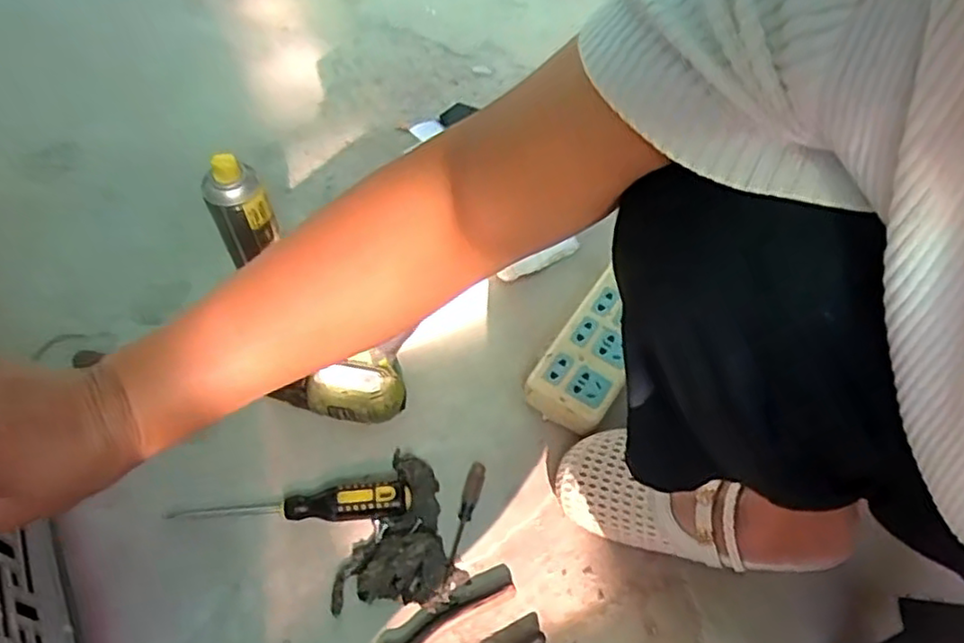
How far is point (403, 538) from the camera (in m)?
0.577
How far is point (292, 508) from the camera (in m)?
0.573
